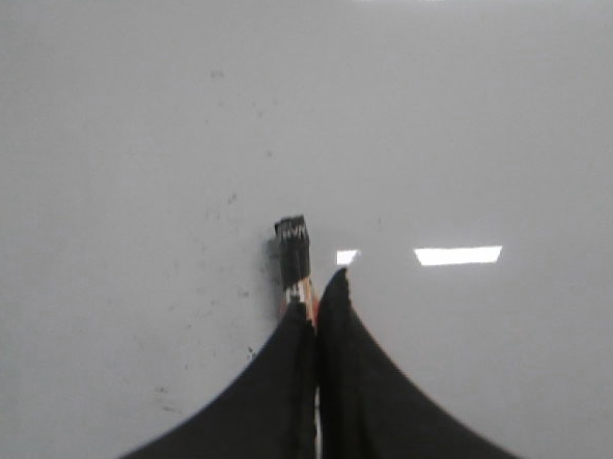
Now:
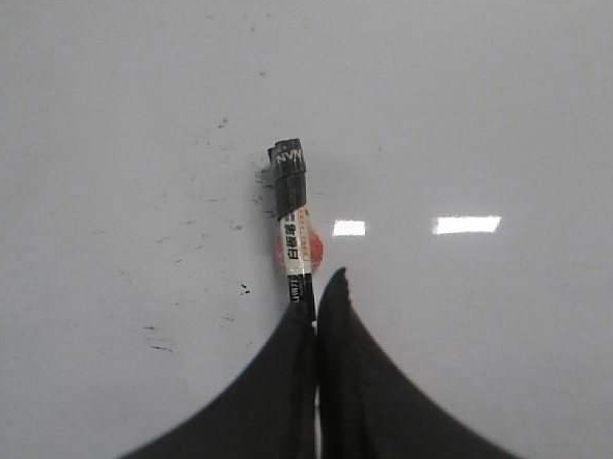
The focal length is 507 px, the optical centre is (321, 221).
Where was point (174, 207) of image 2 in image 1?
[186, 276]
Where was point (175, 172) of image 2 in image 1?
[188, 243]
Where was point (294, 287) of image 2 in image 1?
hidden
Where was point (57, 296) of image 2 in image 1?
[76, 360]
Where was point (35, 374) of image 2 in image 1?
[53, 434]
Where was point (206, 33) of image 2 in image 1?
[219, 117]
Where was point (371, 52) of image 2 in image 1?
[368, 134]
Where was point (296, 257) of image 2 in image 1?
hidden
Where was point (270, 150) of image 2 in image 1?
[276, 226]
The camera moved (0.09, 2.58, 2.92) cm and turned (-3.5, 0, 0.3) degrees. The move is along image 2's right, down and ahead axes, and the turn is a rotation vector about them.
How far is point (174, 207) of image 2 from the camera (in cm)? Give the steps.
Same point in image 1: (186, 276)
Lens distortion: small
Without the rotation = (186, 276) rotated by (3.5, 0, -0.3) degrees = (187, 246)
Disparity in y = 246 − 207 = 39 px
Pixels from centre = 246 − 221 = 25 px
Depth = (focal length × move down − pixels from centre × move ahead) ÷ disparity = (507 × 2.58 − 25 × 2.92) ÷ 39 = (1308.06 − 73) ÷ 39 = 1235.06 ÷ 39 = 31.7 cm
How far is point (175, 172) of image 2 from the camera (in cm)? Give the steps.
Same point in image 1: (188, 243)
Lens distortion: small
Without the rotation = (188, 243) rotated by (3.5, 0, -0.3) degrees = (188, 213)
Disparity in y = 213 − 172 = 41 px
Pixels from centre = 213 − 221 = -8 px
Depth = (focal length × move down − pixels from centre × move ahead) ÷ disparity = (507 × 2.58 − (-8) × 2.92) ÷ 41 = (1308.06 − (-23.36)) ÷ 41 = 1331.42 ÷ 41 = 32.5 cm
